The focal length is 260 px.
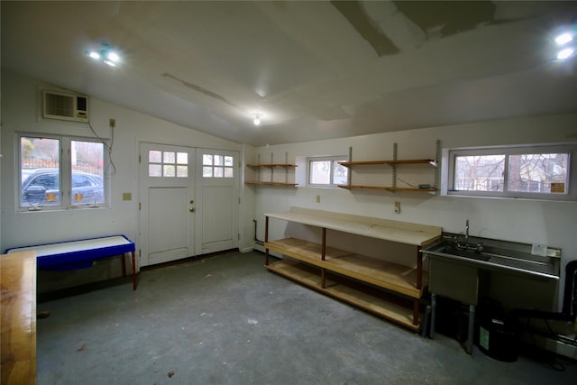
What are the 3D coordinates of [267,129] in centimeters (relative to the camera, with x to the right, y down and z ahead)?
(-33, -98, 406)

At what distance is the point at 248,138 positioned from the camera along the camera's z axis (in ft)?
15.1

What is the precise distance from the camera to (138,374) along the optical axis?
1.90 m

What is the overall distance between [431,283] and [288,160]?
281cm

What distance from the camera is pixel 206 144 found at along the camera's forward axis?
4.45m

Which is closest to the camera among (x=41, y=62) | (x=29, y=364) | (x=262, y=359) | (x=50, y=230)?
(x=29, y=364)

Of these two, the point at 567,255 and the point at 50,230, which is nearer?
the point at 567,255

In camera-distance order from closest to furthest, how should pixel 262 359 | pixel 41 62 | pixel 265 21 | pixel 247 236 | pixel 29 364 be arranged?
pixel 29 364 → pixel 265 21 → pixel 262 359 → pixel 41 62 → pixel 247 236

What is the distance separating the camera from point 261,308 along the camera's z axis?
289cm

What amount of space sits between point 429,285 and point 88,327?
3.19m

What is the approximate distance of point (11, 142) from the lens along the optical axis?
2896mm

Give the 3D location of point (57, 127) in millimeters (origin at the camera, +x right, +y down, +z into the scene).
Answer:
(-2791, -783, 3160)

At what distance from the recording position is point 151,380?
6.06 feet

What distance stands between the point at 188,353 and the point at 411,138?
121 inches

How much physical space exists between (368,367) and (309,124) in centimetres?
272

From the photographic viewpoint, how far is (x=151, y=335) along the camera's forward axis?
2369 mm

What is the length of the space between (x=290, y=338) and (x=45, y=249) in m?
2.87

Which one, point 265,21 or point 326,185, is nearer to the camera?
point 265,21

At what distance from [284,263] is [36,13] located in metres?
3.75

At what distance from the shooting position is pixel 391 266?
3.05 meters

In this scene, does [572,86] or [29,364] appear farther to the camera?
[572,86]

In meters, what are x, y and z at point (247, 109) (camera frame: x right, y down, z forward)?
(-0.50, -1.02, 3.21)

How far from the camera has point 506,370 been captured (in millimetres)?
2021
